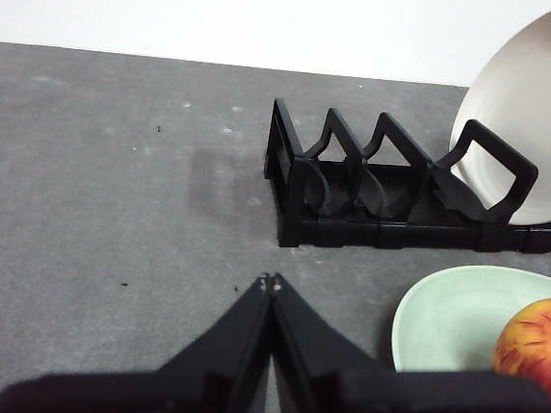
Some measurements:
Prompt: So how far away from us is the apple at x=537, y=349 in this picture?
[A] 10.1 centimeters [B] 43.4 centimeters [C] 20.9 centimeters [D] 90.2 centimeters
Response: [C] 20.9 centimeters

Prompt: How far does the spot at pixel x=207, y=134 lie from the point of view of this shot?
[A] 24.5 centimeters [B] 49.7 centimeters
Response: [B] 49.7 centimeters

Prompt: In this picture, how far from the camera is the spot at pixel x=215, y=91?
[A] 61.2 centimeters [B] 109.4 centimeters [C] 34.2 centimeters
Response: [A] 61.2 centimeters

Prompt: Tell me by how much the spot at pixel x=227, y=216 is farther from the camera than the spot at pixel x=287, y=352.
[A] 27.8 centimeters [B] 54.4 centimeters [C] 106.4 centimeters
Response: [A] 27.8 centimeters

Prompt: The spot at pixel x=245, y=354 — depth?
[A] 8.5 centimeters [B] 15.3 centimeters
Response: [A] 8.5 centimeters

